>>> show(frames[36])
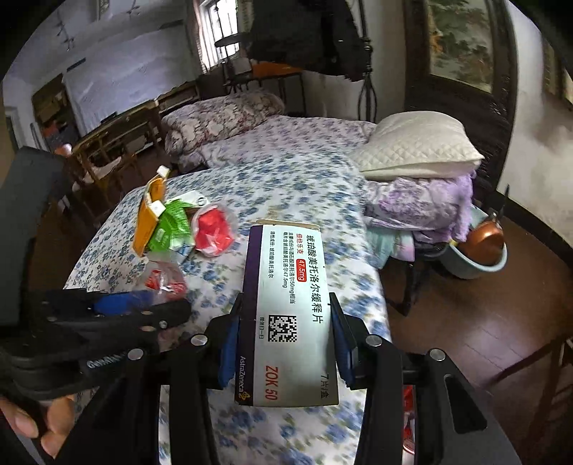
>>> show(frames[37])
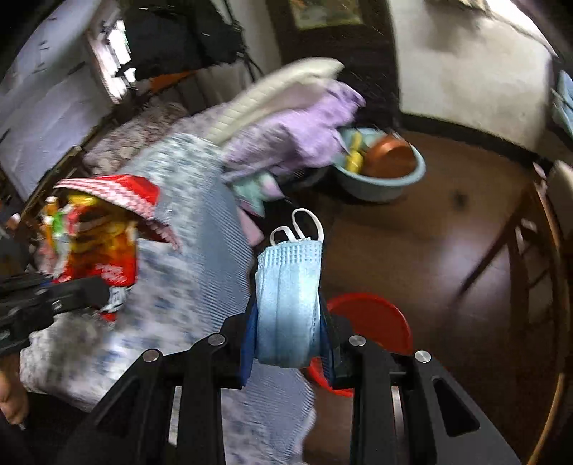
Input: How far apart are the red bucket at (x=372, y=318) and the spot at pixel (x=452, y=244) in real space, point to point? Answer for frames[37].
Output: Measured in 3D, the distance from the red bucket at (x=372, y=318) to the spot at pixel (x=452, y=244) is 17.6 inches.
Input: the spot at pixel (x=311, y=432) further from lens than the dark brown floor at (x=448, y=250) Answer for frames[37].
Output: no
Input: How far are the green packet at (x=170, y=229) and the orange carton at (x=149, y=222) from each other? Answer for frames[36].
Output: The real-world distance between the green packet at (x=170, y=229) and the orange carton at (x=149, y=222) is approximately 1.2 inches.
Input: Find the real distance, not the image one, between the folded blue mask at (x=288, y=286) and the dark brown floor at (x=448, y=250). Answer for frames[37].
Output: A string stretched from the folded blue mask at (x=288, y=286) to the dark brown floor at (x=448, y=250) would measure 29.6 inches.
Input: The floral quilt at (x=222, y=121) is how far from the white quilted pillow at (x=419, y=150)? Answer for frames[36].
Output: The white quilted pillow at (x=419, y=150) and the floral quilt at (x=222, y=121) sit about 45.4 inches from each other.
